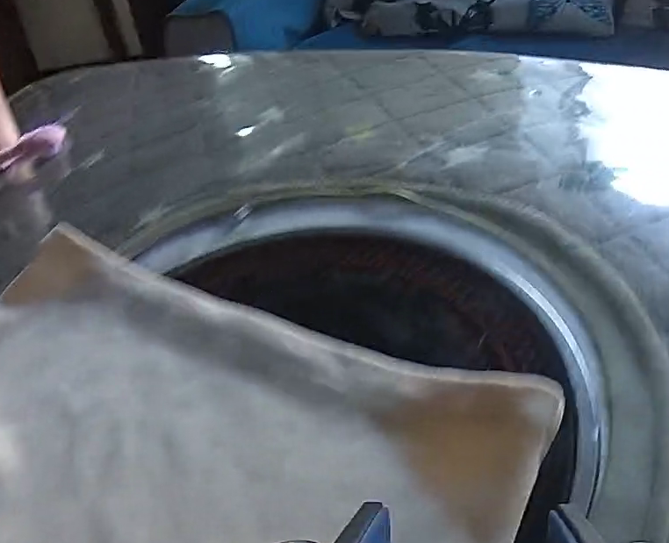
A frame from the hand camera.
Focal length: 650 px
Point (209, 17) has a depth from the camera of 1387 mm.
Relative to the camera, point (553, 383) sits at a depth of 217 mm.
Comparing point (662, 521) and point (210, 312), the smaller distance from the camera belongs to point (662, 521).
The distance of point (327, 189) from point (209, 17) is about 1184 mm.
